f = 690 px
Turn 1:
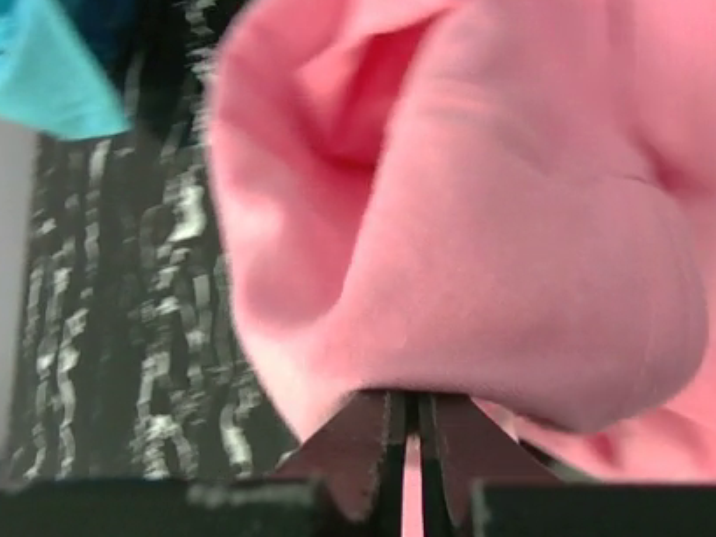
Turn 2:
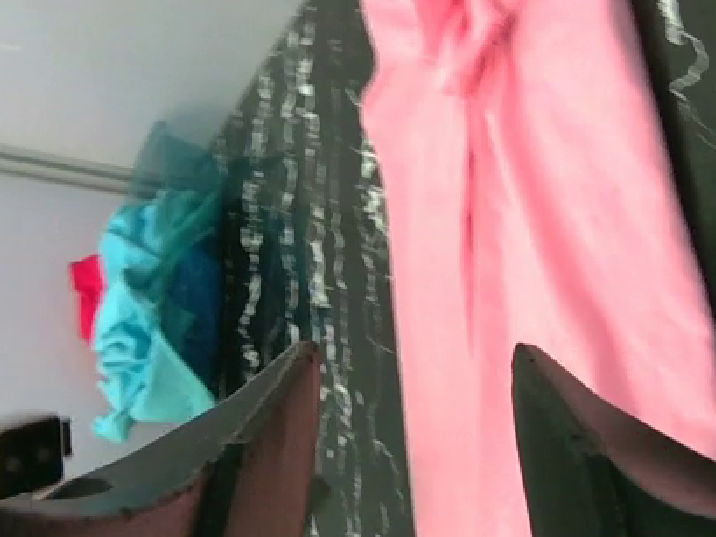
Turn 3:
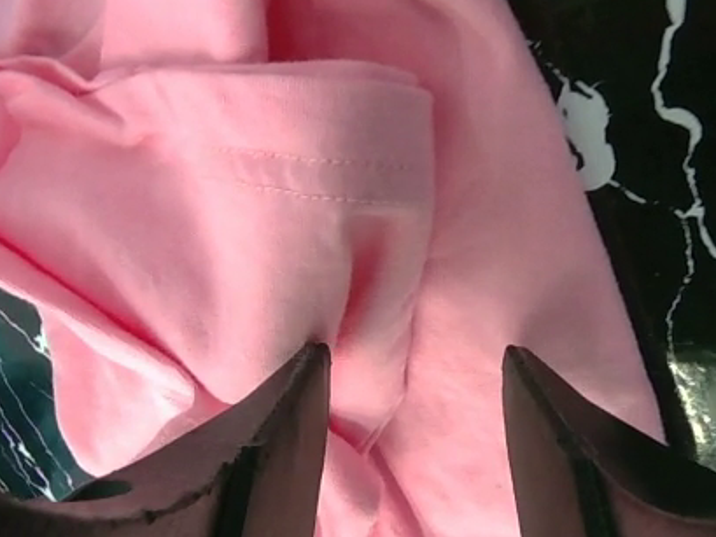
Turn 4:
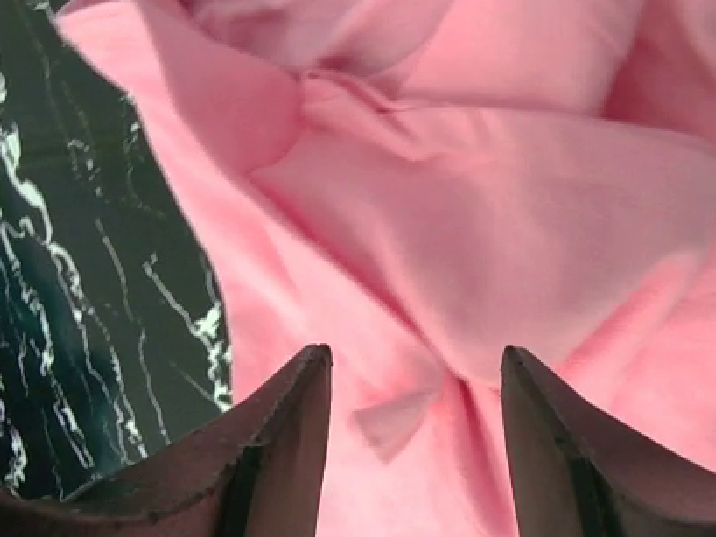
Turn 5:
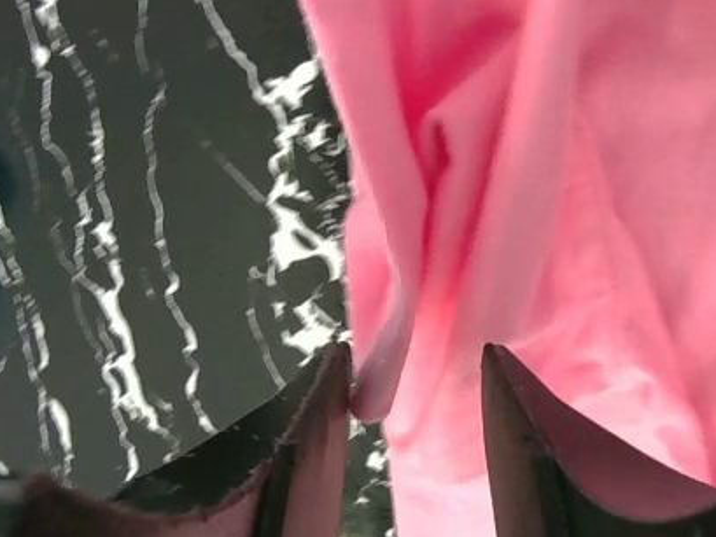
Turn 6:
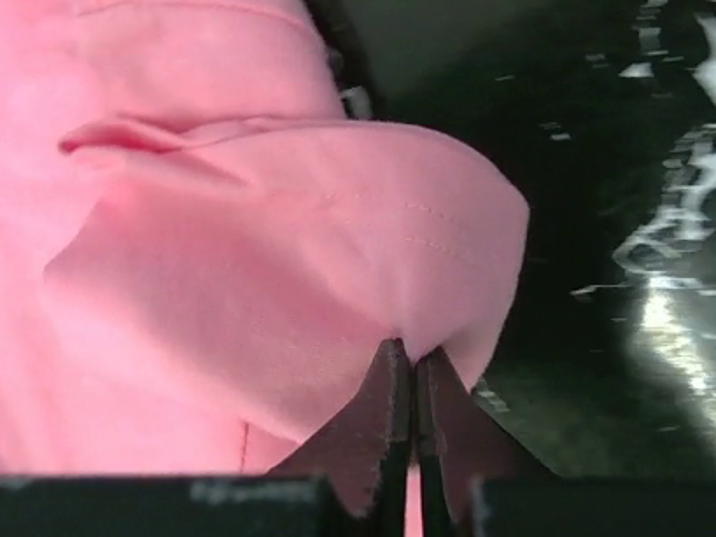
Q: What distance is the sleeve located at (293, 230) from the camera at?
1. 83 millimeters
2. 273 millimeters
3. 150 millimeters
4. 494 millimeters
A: 3. 150 millimeters
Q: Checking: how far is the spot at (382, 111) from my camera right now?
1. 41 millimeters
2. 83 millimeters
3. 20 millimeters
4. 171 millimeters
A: 4. 171 millimeters
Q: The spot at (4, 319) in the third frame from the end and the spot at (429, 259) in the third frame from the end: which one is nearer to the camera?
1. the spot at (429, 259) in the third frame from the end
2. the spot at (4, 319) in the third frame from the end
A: 1. the spot at (429, 259) in the third frame from the end
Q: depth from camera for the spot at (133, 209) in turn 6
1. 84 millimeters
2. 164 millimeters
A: 2. 164 millimeters
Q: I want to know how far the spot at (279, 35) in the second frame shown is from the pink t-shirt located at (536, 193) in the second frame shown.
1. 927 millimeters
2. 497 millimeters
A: 2. 497 millimeters
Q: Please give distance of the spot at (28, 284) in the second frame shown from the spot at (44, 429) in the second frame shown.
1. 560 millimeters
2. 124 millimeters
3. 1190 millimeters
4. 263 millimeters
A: 1. 560 millimeters
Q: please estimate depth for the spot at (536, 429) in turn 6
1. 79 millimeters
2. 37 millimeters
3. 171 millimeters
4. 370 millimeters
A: 3. 171 millimeters
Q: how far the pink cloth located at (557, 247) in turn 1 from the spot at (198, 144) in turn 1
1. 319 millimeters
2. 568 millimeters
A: 1. 319 millimeters
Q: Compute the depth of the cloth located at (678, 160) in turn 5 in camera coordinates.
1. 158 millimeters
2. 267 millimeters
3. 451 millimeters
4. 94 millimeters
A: 1. 158 millimeters
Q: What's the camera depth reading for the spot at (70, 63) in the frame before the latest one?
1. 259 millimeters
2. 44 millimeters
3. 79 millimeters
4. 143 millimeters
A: 1. 259 millimeters
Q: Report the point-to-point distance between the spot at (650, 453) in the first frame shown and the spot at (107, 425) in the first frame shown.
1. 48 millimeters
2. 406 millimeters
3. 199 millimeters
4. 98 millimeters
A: 2. 406 millimeters
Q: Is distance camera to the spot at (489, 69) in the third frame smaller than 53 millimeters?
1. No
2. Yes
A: 1. No
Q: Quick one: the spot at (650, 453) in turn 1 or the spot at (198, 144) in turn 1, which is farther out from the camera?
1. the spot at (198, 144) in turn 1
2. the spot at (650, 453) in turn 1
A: 1. the spot at (198, 144) in turn 1
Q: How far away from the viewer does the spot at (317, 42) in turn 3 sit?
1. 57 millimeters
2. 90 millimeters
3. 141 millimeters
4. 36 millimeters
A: 3. 141 millimeters
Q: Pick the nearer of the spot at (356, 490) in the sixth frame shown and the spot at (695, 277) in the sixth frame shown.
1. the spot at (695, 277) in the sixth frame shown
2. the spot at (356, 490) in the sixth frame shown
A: 2. the spot at (356, 490) in the sixth frame shown
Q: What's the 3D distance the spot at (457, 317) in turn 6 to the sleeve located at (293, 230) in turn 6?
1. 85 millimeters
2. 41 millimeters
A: 2. 41 millimeters
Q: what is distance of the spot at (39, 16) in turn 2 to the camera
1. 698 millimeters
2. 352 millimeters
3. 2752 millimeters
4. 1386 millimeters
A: 1. 698 millimeters
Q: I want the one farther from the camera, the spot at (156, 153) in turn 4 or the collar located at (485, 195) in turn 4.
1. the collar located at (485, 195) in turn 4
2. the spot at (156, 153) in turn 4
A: 2. the spot at (156, 153) in turn 4
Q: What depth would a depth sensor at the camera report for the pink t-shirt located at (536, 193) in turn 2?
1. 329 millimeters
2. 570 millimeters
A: 1. 329 millimeters
